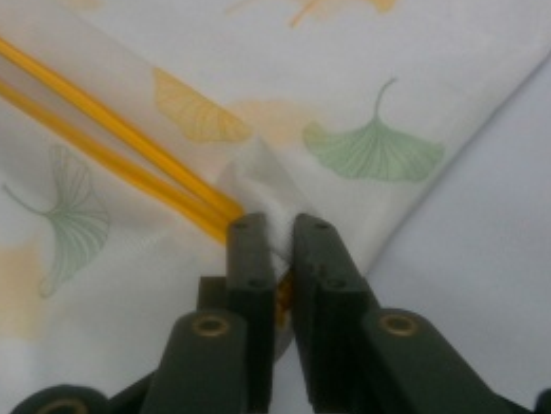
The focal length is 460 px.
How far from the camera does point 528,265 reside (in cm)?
18.5

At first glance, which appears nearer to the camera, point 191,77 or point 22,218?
point 22,218

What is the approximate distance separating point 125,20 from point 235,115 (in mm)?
80

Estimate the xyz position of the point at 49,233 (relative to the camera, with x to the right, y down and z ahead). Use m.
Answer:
(-0.084, 0.010, 0.162)

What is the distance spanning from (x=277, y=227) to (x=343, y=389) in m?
0.050

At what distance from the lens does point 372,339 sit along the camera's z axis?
0.069 metres

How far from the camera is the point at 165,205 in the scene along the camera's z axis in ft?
0.543

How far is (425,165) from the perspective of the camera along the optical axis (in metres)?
0.196

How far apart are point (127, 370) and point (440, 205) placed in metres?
0.137

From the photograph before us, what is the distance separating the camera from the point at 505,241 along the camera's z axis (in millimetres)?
188

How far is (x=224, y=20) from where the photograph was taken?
0.226 m

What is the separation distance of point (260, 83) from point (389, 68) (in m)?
0.060

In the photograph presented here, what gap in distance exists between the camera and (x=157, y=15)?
22.5cm

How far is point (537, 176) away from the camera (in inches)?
7.77

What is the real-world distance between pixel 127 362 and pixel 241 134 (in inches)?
3.56

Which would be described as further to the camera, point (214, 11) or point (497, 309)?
point (214, 11)

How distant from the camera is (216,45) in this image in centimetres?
22.0

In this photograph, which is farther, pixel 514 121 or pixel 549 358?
pixel 514 121

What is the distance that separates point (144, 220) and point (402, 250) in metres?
0.100

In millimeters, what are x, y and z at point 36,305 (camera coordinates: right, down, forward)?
(-82, 34, 150)

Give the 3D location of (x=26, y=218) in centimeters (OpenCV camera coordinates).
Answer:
(-9.4, 0.4, 16.4)
